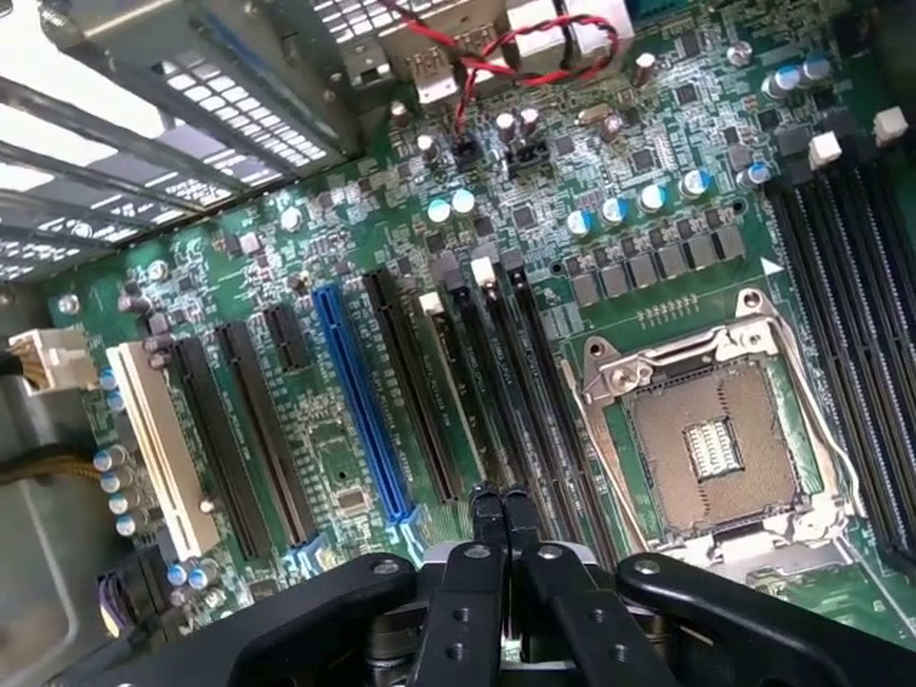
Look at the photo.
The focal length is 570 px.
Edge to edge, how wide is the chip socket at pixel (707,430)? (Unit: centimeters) 4.8 centimeters
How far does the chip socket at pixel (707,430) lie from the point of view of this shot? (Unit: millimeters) Roughly 201 millimeters from the viewpoint.
